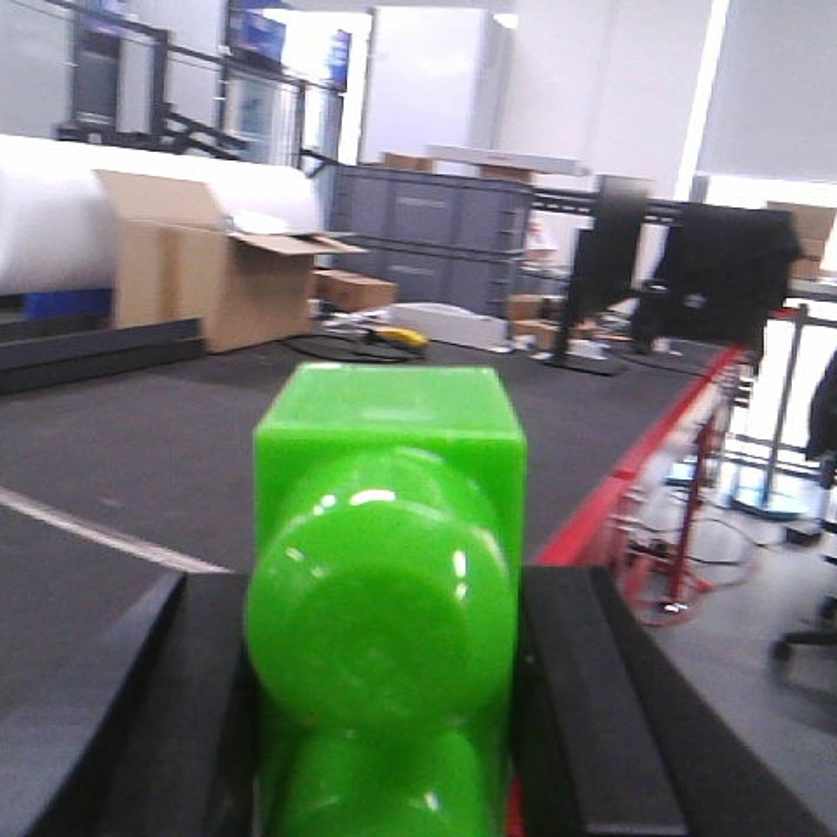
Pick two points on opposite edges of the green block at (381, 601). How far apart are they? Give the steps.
Actual size: about 3.0 cm
Endpoints: (248, 596), (518, 607)
Size in the image = sqrt((518 - 248)^2 + (607 - 596)^2) = 270 px
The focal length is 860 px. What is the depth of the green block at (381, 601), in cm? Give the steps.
Depth = focal length * actual size / size in the image = 860 * 3.0 / 270 = 9.6 cm
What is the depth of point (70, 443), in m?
1.15
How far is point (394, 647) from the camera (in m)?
0.09
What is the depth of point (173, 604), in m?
0.11
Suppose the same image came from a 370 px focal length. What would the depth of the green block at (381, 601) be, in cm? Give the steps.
Depth = focal length * actual size / size in the image = 370 * 3.0 / 270 = 4.1 cm
